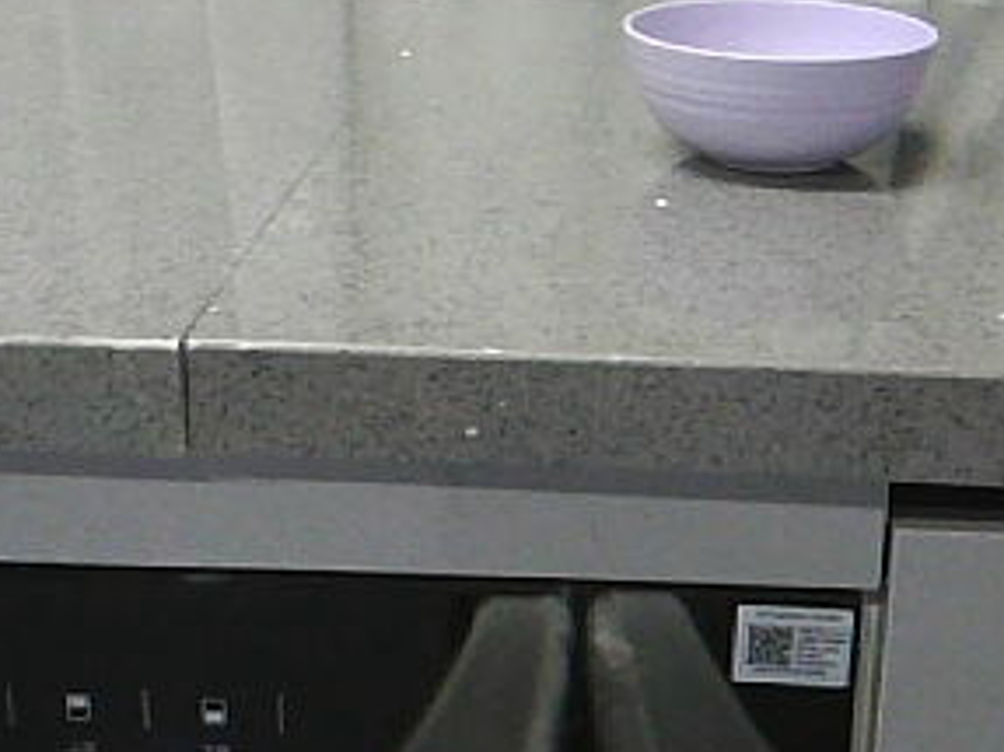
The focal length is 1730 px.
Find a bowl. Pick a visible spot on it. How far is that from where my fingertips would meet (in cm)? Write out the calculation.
Where the fingertips would meet: at (583, 721), depth ≈ 12.0 cm
Bowl: at (764, 82), depth ≈ 69.0 cm
Forward = object depth - fingertip depth = 69.0 - 12.0 = 57.0 cm
Right of the fingertips ≈ 7.2 cm
Down from the fingertips ≈ -11.3 cm
Total distance = √(forward² + right² + down²) = √(57.0² + 7.2² + (-11.3)²) = 58.6 cm
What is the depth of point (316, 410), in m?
0.550
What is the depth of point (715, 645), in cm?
59.4
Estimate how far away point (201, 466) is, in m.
0.568
